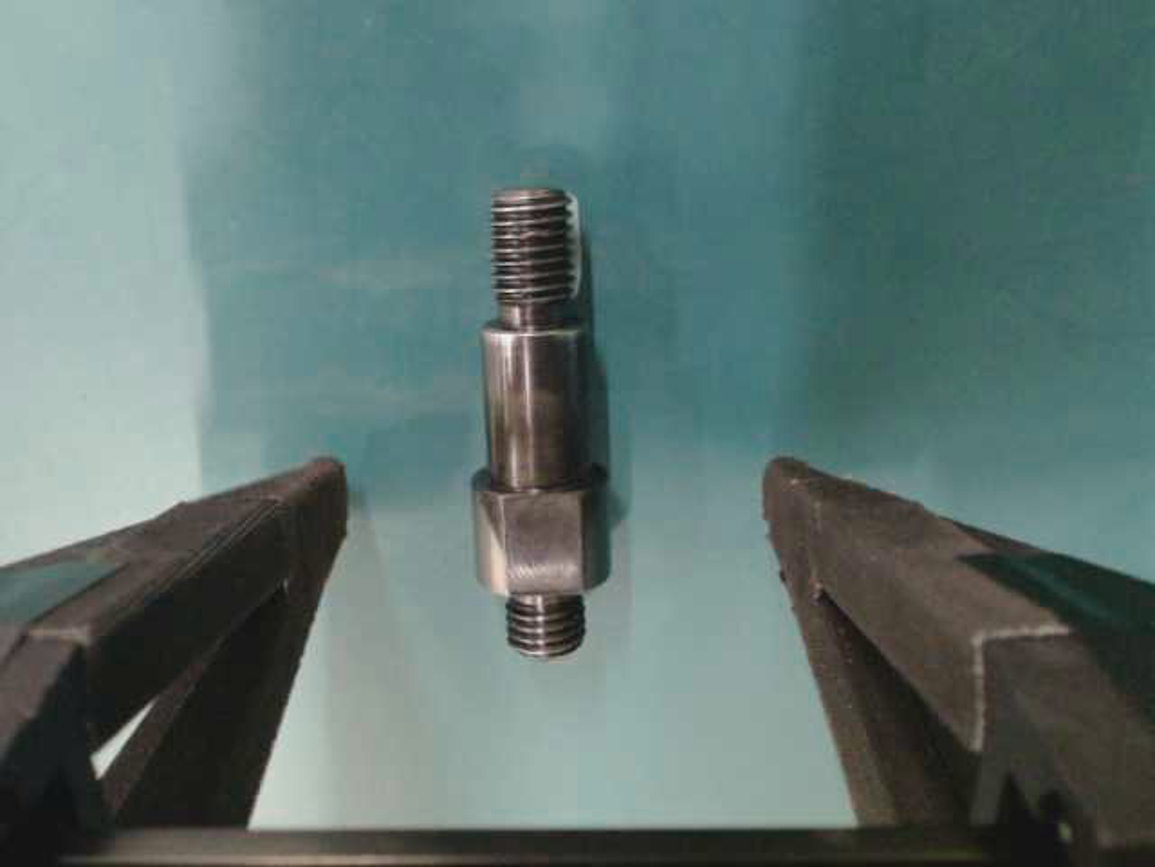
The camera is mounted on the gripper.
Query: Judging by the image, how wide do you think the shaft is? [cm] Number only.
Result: 1.5
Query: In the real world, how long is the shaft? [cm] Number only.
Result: 6.4
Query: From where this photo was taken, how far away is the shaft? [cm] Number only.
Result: 15.7
